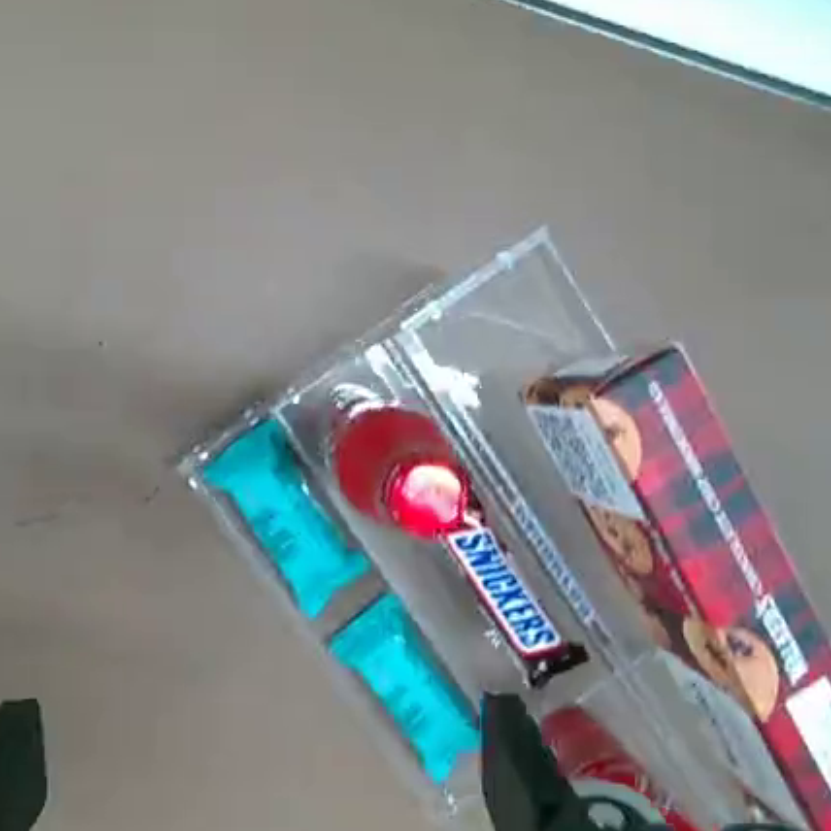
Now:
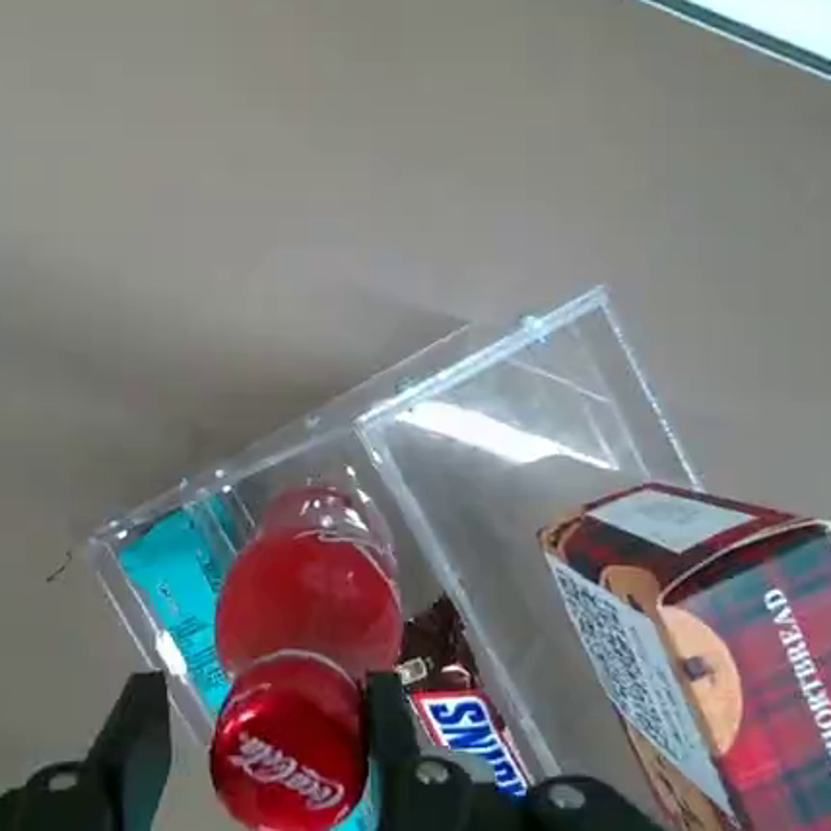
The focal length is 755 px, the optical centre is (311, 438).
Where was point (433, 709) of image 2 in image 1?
[458, 541]
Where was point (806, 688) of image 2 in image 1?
[675, 436]
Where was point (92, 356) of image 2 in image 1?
[164, 323]
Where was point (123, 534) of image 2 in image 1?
[205, 456]
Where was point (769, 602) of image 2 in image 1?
[651, 390]
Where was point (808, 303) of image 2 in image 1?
[698, 233]
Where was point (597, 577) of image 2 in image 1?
[558, 401]
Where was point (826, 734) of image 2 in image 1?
[688, 461]
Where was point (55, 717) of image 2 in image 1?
[161, 607]
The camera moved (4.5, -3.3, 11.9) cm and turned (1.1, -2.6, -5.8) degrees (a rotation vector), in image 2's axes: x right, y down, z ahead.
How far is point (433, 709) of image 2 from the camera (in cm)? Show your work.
In image 1: (458, 541)
Lens distortion: small
Corrected for the turn = (458, 541) rotated by (-1.1, 2.6, 5.8) degrees = (482, 573)
Disparity in y = 573 - 709 = -136 px
Pixels from centre = 573 - 438 = 135 px
Depth = (focal length * move down - pixels from centre * move ahead) / disparity = (755 * (-3.3) - 135 * 11.9) / (-136) = (-2491.5 - 1606.5) / (-136) = -4098 / (-136) = 30.1 cm
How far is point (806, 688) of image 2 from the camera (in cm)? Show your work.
In image 1: (675, 436)
Lens distortion: small
Corrected for the turn = (675, 436) rotated by (-1.1, 2.6, 5.8) degrees = (716, 490)
Disparity in y = 490 - 688 = -198 px
Pixels from centre = 490 - 438 = 52 px
Depth = (focal length * move down - pixels from centre * move ahead) / disparity = (755 * (-3.3) - 52 * 11.9) / (-198) = (-2491.5 - 618.8) / (-198) = -3110.3 / (-198) = 15.7 cm
